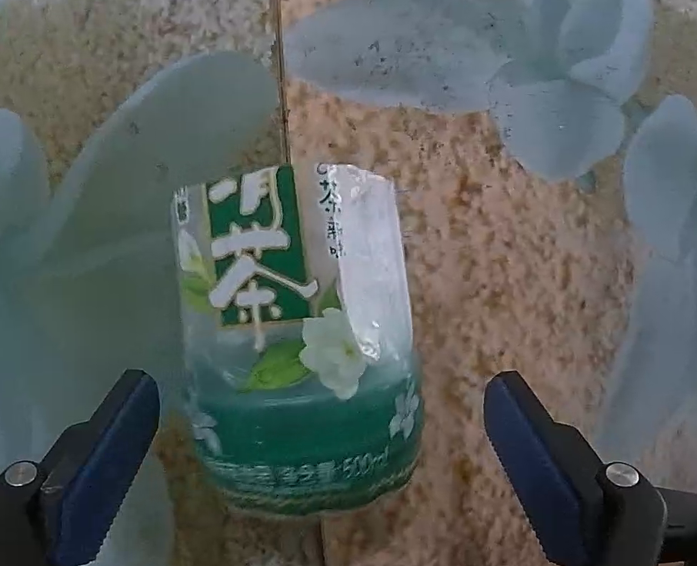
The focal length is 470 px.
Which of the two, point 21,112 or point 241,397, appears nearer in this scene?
point 241,397

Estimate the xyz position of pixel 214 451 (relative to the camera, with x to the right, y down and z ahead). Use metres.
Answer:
(-0.030, 0.039, 0.100)

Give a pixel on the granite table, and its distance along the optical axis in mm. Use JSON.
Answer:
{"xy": [493, 240], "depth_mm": 171}

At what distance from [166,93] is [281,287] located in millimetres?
98

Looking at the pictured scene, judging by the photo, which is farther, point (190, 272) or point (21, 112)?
point (21, 112)

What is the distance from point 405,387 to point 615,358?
0.136 meters

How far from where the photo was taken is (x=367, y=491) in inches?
3.97

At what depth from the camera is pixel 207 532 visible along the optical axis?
156 mm

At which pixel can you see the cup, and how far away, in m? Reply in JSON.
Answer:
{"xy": [301, 340], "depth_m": 0.094}

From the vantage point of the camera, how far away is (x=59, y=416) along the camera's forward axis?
0.473 feet

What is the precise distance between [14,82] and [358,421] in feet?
0.555

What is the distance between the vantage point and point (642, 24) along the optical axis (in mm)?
186

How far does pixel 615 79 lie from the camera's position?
0.595 ft

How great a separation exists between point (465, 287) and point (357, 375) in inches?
3.40

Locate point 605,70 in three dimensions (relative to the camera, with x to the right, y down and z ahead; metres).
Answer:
(0.122, -0.096, 0.180)

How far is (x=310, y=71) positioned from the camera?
15.6 cm

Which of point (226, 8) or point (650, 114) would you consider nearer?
point (226, 8)

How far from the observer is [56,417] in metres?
0.144

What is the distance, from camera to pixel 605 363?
185 mm
